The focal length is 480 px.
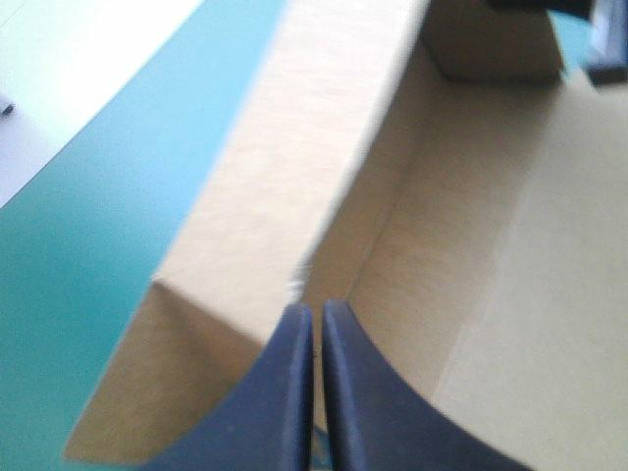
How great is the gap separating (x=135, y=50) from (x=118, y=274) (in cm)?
30.1

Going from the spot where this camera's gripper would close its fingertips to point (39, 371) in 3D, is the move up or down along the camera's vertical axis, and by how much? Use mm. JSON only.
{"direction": "down", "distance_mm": 114}

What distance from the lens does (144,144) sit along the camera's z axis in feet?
1.761

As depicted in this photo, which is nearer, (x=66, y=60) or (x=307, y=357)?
(x=307, y=357)

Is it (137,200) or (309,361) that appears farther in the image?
(137,200)

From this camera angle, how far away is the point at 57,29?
65.6 cm

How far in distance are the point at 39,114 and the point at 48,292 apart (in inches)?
9.53

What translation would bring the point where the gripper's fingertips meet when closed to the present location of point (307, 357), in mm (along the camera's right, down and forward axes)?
(-2, -3, -24)

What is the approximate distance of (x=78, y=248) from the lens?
495mm

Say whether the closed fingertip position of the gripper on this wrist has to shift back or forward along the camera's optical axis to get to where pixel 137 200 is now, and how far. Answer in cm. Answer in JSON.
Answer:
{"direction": "forward", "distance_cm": 38.7}

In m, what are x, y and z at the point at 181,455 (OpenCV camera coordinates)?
(-0.016, 0.031, 0.062)

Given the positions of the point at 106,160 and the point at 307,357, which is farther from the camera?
the point at 106,160

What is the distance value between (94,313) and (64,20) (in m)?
0.428

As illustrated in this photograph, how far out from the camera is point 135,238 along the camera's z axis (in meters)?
0.487

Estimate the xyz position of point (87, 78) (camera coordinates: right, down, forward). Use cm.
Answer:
(-27.6, -16.6, 60.8)

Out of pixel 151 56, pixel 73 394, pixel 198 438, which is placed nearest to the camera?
pixel 198 438

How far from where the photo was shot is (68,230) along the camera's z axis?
50.8 cm

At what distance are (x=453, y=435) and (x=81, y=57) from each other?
0.680 meters

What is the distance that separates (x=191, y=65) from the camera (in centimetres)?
57.8

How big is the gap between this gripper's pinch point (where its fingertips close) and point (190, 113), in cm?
46.6

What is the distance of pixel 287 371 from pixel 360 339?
0.058ft

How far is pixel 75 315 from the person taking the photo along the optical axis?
462mm

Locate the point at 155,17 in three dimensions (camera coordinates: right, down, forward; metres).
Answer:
(-0.200, -0.251, 0.633)

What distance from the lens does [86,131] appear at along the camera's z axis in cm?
56.3

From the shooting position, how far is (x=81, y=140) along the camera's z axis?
1.831 feet

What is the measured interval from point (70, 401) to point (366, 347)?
422mm

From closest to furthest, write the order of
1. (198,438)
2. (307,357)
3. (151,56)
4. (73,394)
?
(198,438) < (307,357) < (73,394) < (151,56)
